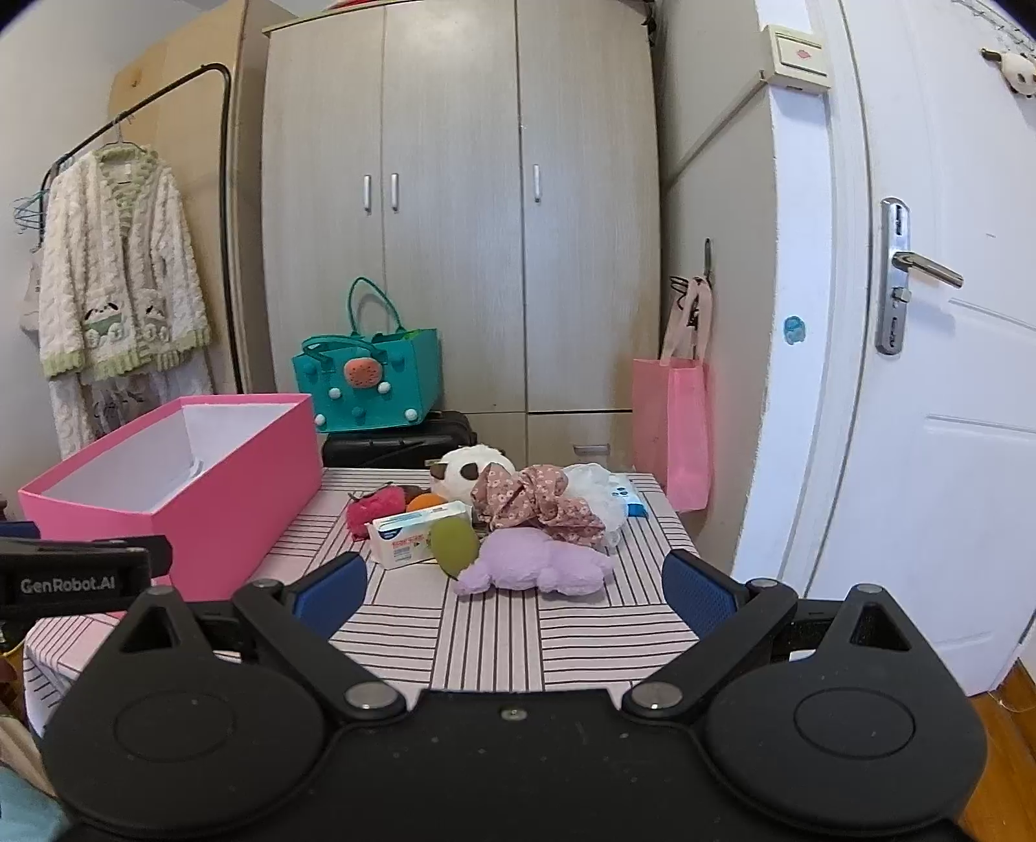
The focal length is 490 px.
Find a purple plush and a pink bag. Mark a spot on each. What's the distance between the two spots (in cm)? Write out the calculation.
Purple plush: pixel (516, 559), depth ≈ 35.8 cm
Pink bag: pixel (671, 405), depth ≈ 80.7 cm
Difference in the image plane ≈ 31.5 cm
Depth difference = 80.7 − 35.8 = 44.9 cm
Straight-line distance = √(difference in the image plane² + depth difference²) = √(31.5² + 44.9²) = 54.8 cm
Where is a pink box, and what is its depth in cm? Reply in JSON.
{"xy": [217, 475], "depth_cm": 32.7}
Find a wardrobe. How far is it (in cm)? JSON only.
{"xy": [465, 156], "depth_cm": 105.0}
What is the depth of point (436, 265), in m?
1.151
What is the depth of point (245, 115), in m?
1.059
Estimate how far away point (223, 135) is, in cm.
79.9
